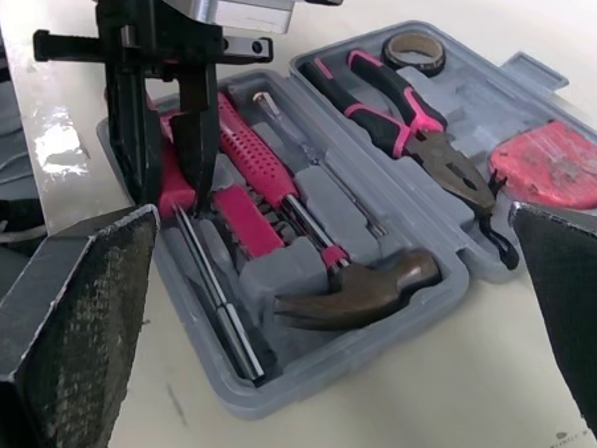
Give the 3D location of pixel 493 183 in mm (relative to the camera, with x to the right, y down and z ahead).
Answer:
(102, -21, 271)

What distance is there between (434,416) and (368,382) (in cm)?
2.8

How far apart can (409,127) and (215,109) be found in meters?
0.112

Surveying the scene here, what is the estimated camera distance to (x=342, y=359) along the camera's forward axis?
20.9cm

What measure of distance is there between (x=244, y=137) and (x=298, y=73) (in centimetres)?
6.8

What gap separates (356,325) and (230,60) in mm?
142

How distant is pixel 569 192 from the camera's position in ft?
0.846

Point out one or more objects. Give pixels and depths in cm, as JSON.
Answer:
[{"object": "tape roll", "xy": [413, 52], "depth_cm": 35.1}, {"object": "pliers", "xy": [404, 125], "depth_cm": 28.8}, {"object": "hammer", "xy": [356, 290], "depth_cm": 22.5}, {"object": "tool case", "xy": [530, 74], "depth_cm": 32.0}, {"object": "tape measure", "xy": [552, 167], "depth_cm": 26.9}]

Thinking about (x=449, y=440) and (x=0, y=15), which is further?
(x=0, y=15)

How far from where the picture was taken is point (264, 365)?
8.22 inches

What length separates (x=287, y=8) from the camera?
0.190 m

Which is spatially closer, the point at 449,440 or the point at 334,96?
the point at 449,440

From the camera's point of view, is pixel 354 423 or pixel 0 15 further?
pixel 0 15

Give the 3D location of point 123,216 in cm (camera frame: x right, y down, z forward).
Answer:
(-3.0, -0.1, 8.9)

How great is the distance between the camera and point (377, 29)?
0.357 meters

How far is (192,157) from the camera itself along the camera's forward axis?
256mm

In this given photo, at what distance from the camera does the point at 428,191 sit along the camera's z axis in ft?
0.862

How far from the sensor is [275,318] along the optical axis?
225mm
